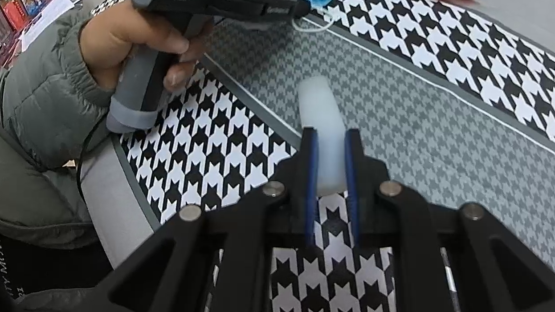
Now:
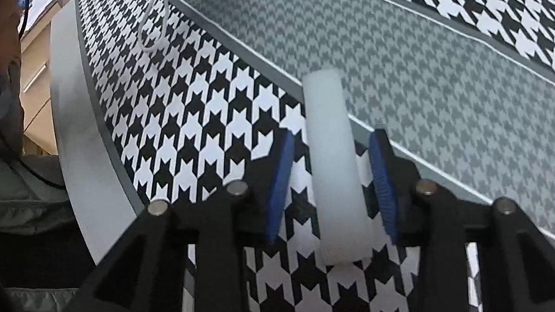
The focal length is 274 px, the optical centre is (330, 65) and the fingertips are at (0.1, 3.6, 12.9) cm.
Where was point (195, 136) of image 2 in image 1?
[200, 163]
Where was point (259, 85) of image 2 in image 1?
[253, 123]
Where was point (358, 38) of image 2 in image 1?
[338, 86]
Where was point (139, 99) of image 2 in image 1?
[151, 127]
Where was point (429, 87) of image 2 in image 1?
[393, 132]
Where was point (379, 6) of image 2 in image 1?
[359, 56]
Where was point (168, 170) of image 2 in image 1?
[177, 189]
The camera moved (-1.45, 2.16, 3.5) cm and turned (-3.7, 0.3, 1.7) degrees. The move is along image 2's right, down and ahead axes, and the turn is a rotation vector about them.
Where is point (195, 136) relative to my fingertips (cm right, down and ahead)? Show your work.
Match in image 1: (200, 163)
Lens distortion: too large to triangulate
Estimated depth ≈ 15.0 cm
Right of the camera ≈ -8.3 cm
Down from the camera ≈ 4.4 cm
From the fingertips = (right, down, depth) - fingertips = (-8.3, 4.4, 15.0) - (0.1, 3.6, 12.9) = (-8.4, 0.8, 2.1) cm
Between the fingers? no
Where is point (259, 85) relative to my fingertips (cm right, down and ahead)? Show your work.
Match in image 1: (253, 123)
Lens distortion: too large to triangulate
Estimated depth ≈ 17.2 cm
Right of the camera = (x - centre x) · depth / focal length = (259 - 330) · 17.2 / 274 = -4.5 cm
Down from the camera = (y - centre y) · depth / focal length = (85 - 65) · 17.2 / 274 = 1.3 cm
From the fingertips = (right, down, depth) - fingertips = (-4.5, 1.3, 17.2) - (0.1, 3.6, 12.9) = (-4.6, -2.3, 4.3) cm
Between the fingers? no
